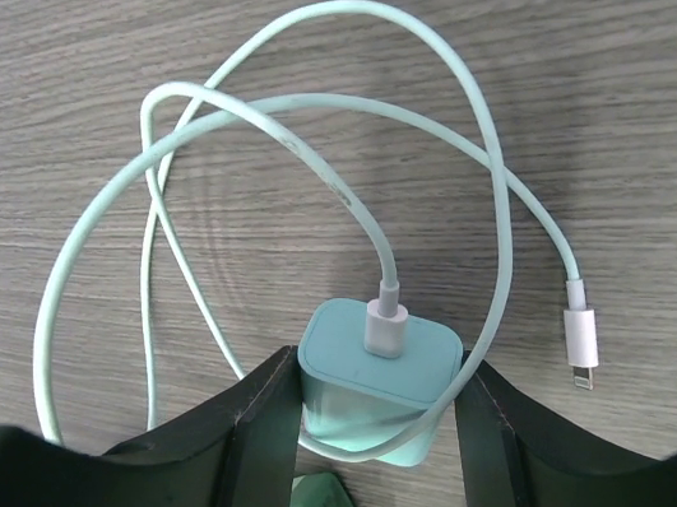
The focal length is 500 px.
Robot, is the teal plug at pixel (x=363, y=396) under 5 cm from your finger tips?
yes
